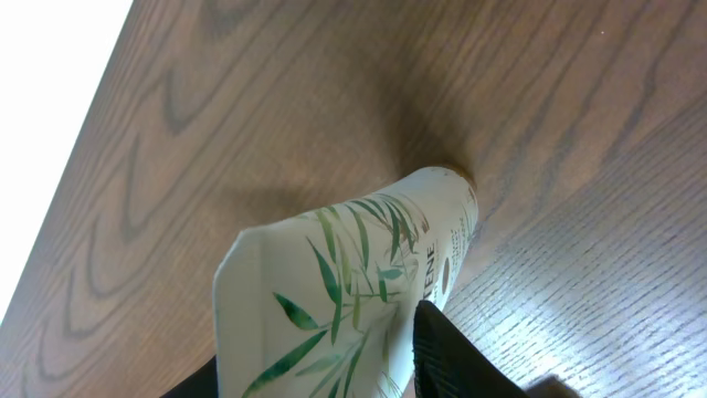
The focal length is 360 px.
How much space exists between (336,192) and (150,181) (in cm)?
19.5

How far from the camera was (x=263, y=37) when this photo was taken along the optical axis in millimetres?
267

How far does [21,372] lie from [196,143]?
49.7 centimetres

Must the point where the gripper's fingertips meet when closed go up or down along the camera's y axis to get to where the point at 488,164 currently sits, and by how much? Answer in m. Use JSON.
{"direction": "up", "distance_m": 0.056}

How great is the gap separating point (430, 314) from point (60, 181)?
0.46 meters

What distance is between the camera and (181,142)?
31.7cm

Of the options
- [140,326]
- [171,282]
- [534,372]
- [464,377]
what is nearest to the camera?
[464,377]

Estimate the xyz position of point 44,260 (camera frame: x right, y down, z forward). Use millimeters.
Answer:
(-376, 77, 436)

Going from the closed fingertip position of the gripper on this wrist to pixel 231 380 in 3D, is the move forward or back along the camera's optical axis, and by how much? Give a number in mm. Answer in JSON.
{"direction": "back", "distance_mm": 38}

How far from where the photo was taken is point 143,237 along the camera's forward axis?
36.2 cm

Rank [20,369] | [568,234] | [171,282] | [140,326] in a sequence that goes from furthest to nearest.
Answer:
1. [20,369]
2. [140,326]
3. [171,282]
4. [568,234]

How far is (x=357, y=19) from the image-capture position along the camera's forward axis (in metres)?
0.24

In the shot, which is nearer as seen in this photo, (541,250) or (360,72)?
(541,250)

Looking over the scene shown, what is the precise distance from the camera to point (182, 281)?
353mm

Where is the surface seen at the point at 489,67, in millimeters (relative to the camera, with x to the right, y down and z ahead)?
(84, -78, 215)

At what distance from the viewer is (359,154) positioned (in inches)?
10.13

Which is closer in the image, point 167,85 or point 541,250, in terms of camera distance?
point 541,250

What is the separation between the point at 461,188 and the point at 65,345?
535 mm

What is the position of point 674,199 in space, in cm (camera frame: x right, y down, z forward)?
(17.7, 0.1, 19.4)

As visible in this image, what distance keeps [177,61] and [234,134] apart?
0.08 m

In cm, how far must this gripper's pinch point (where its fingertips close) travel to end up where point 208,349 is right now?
32.3

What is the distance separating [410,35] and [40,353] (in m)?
0.62

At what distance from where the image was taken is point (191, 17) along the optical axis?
0.29 meters

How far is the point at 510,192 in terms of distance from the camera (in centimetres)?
22.5

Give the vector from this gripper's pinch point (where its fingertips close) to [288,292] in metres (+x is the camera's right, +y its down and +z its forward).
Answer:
(-0.011, -0.018, -0.031)

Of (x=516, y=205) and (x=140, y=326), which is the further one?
(x=140, y=326)

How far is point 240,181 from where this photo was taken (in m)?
0.30
